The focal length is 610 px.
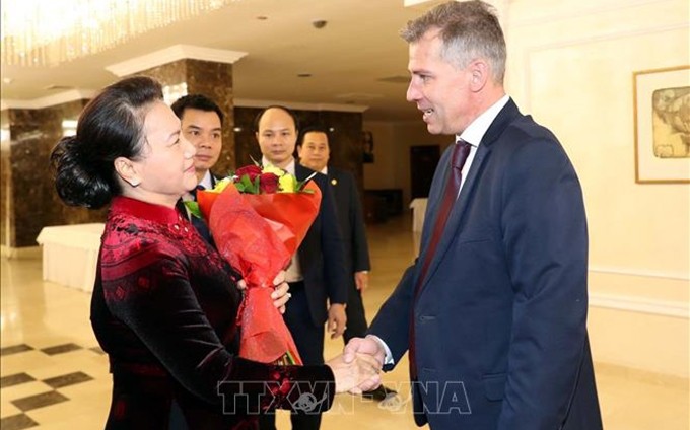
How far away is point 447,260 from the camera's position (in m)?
1.51

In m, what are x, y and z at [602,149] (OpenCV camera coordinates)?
(2.02, -0.51, 4.80)

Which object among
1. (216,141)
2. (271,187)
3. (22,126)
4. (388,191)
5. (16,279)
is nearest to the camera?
(271,187)

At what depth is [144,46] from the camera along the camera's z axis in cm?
792

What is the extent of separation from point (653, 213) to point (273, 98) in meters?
10.9

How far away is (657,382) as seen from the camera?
14.6ft

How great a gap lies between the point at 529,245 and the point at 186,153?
0.88 m

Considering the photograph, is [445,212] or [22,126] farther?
[22,126]

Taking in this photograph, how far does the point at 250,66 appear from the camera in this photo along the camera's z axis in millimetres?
9695

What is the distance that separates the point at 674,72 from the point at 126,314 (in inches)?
170

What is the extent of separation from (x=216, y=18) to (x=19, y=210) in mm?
9327

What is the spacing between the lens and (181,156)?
1.56 meters

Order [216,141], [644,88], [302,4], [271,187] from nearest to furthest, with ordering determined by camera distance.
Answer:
[271,187] < [216,141] < [644,88] < [302,4]

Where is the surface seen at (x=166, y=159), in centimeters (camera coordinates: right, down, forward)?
(-44, -14, 152)

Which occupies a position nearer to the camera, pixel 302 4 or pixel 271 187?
pixel 271 187

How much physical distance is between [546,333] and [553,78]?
13.5ft

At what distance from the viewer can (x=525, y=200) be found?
1365 millimetres

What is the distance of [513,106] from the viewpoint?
157 centimetres

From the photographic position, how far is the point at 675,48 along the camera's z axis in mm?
4363

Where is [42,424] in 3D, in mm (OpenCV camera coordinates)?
(-2006, 1388, 4055)

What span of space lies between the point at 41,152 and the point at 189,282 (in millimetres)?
14058

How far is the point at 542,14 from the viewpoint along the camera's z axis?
503 centimetres
